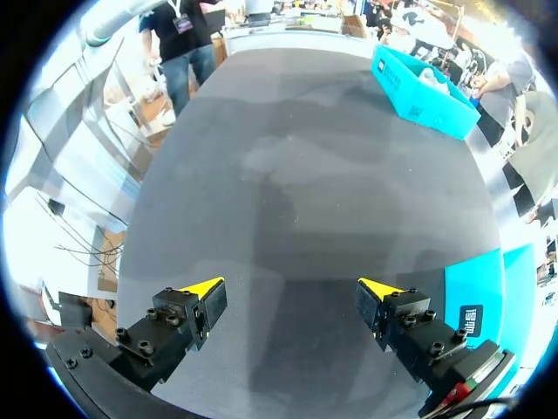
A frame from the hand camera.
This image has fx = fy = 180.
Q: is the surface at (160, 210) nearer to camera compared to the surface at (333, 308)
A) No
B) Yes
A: A
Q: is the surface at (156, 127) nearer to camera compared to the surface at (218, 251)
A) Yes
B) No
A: B
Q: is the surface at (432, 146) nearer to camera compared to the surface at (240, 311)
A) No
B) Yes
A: A
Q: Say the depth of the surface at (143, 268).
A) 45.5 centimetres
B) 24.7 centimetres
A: B
